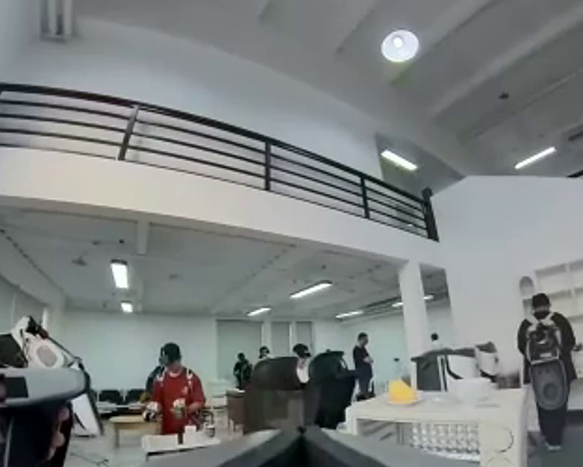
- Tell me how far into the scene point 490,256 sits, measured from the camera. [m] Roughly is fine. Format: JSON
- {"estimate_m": 3.48}
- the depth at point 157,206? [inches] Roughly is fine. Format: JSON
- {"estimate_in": 96}
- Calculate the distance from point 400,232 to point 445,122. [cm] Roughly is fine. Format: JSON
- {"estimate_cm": 316}
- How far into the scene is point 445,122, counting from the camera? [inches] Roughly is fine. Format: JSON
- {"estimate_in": 210}
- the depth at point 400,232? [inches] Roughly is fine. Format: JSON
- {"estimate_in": 155}
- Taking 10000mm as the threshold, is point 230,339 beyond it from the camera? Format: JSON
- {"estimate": false}
